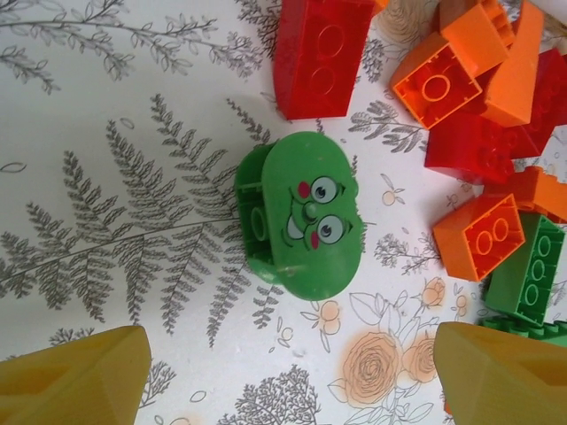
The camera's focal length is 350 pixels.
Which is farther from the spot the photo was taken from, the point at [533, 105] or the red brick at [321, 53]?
The point at [533, 105].
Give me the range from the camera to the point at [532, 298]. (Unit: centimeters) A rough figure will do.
21cm.
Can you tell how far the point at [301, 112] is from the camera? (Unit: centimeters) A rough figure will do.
15cm.
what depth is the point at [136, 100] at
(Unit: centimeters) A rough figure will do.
13cm.
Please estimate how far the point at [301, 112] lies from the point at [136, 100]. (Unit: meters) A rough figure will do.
0.07m.
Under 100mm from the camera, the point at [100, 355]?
Yes.
